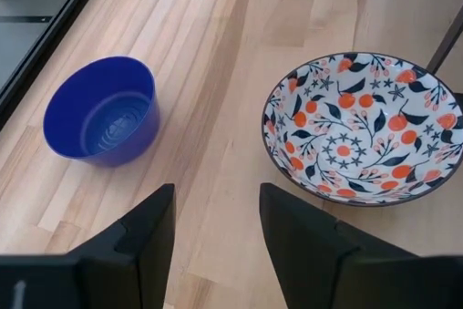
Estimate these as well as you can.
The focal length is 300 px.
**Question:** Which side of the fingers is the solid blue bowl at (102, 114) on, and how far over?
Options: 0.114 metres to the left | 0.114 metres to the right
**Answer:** 0.114 metres to the left

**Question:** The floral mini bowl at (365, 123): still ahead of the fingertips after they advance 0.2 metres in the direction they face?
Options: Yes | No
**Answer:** No

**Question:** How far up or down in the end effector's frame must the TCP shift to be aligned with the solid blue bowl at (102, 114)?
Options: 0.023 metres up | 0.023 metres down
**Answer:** 0.023 metres down

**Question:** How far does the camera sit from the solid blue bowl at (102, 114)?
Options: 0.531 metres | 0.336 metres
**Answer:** 0.336 metres

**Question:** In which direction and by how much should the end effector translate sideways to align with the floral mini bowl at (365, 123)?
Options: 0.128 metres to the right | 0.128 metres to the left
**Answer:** 0.128 metres to the right

